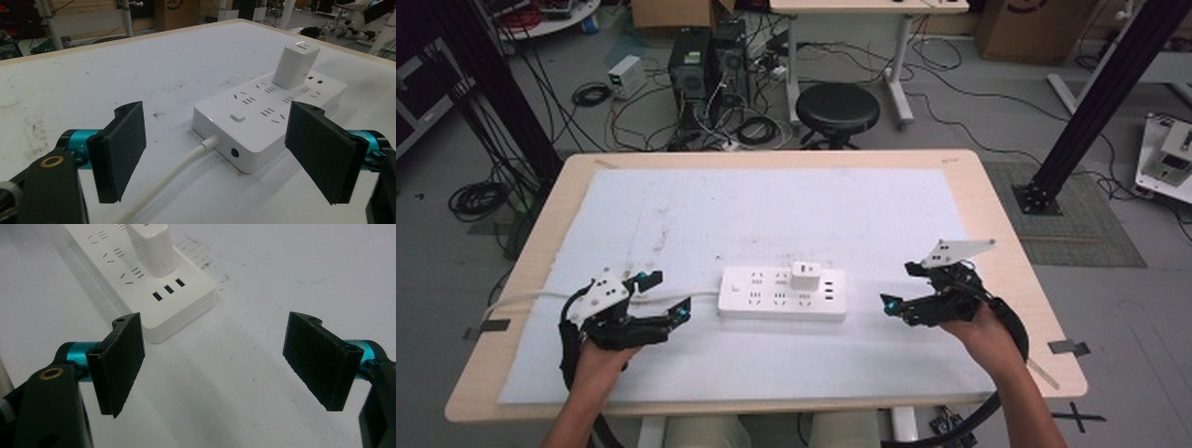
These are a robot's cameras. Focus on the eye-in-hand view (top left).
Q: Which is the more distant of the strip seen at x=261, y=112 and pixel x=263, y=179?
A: The strip seen at x=261, y=112.
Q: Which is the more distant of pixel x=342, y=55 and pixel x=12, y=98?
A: Pixel x=342, y=55.
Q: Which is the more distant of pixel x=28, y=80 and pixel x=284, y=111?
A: Pixel x=28, y=80.
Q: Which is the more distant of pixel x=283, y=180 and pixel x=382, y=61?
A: Pixel x=382, y=61.
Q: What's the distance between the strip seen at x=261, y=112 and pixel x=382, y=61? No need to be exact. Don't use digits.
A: Forty-four centimetres.
